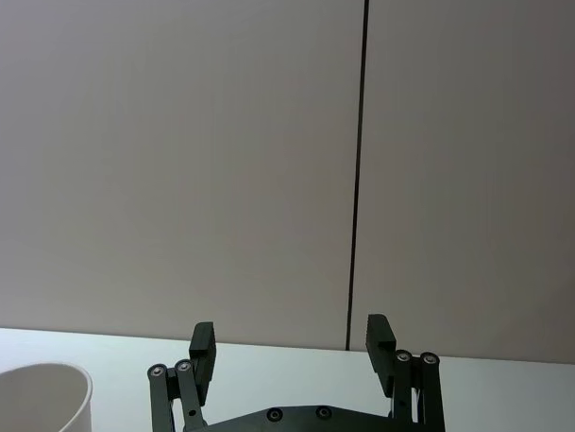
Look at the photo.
Pixel (x=372, y=426) has a depth from the camera of 10.6cm.
The distance between the camera and pixel (x=93, y=56) comes out to 37.4cm.
Between pixel (x=461, y=288) and pixel (x=530, y=38), the more distant from the lens is pixel (x=461, y=288).
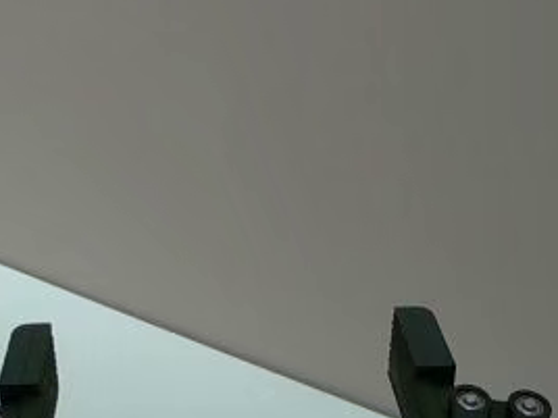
Pixel (x=334, y=304) has a depth from the camera of 44.8cm.
The distance between the camera and pixel (x=473, y=15) comes out to 34.6cm.
Between pixel (x=90, y=298) and pixel (x=392, y=198), the more distant from the lens is pixel (x=90, y=298).
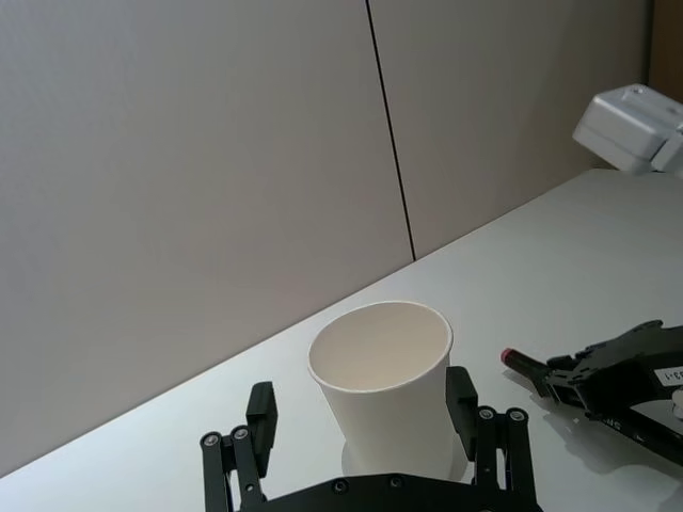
Pixel (x=330, y=296) has a depth from the camera of 53.1cm.
The distance between the camera and pixel (x=367, y=188) comes out to 52.2cm.
Between pixel (x=523, y=332) and pixel (x=509, y=403), the more distant from the lens is pixel (x=523, y=332).
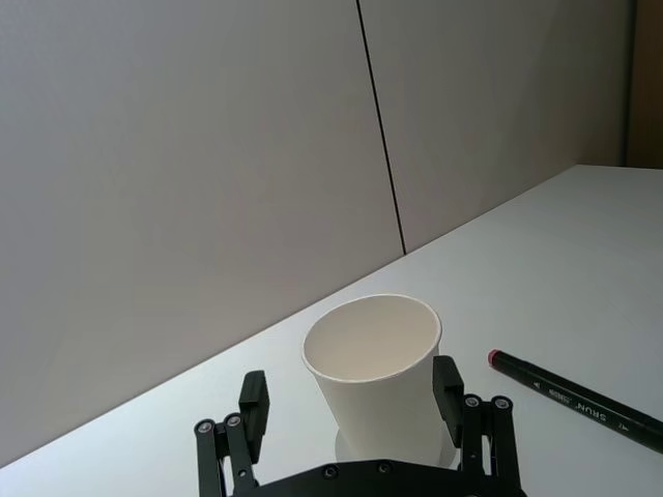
Pixel (x=234, y=184) has a depth from the camera of 43.8cm.
The distance between the camera and pixel (x=610, y=283) comes out to 43.3cm.
Between pixel (x=568, y=138) and pixel (x=503, y=312), the more distant from the lens is pixel (x=568, y=138).
